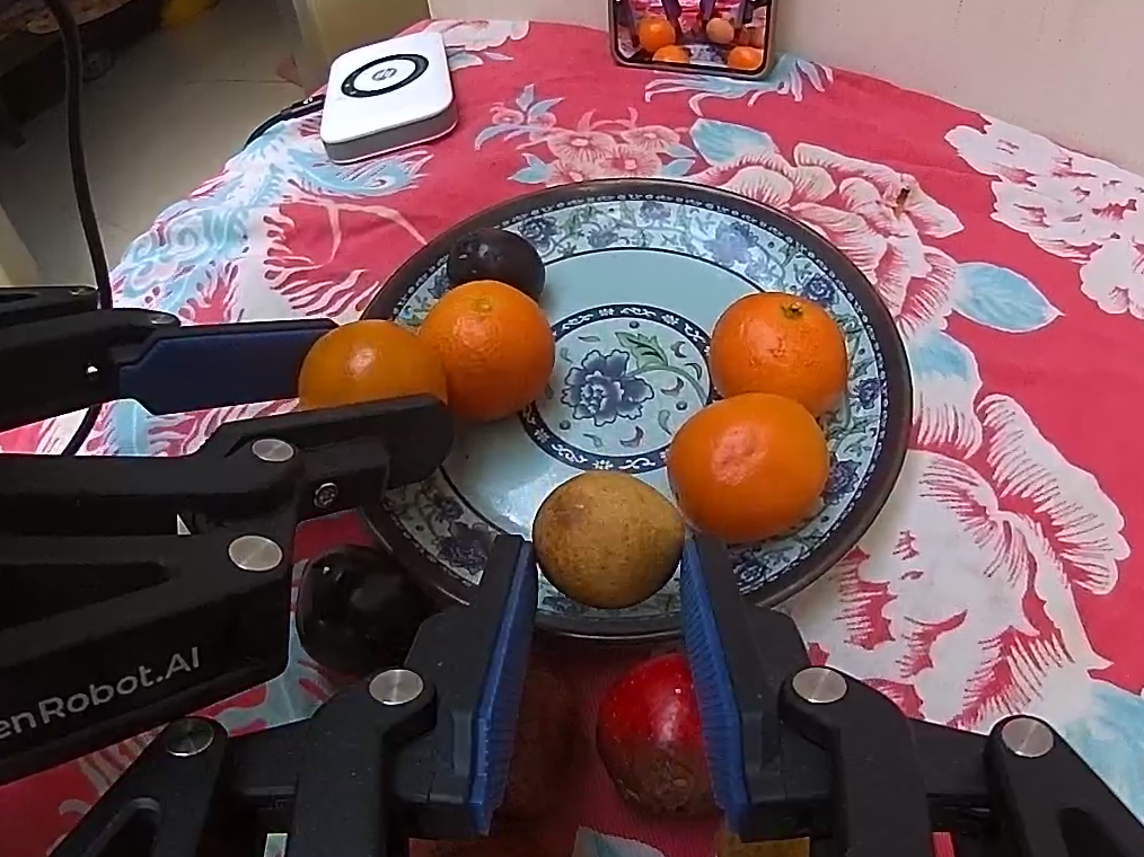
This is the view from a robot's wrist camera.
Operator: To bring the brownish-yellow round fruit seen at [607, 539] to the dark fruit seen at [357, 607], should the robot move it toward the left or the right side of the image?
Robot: left
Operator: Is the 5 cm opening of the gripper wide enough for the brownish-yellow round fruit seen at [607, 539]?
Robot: yes
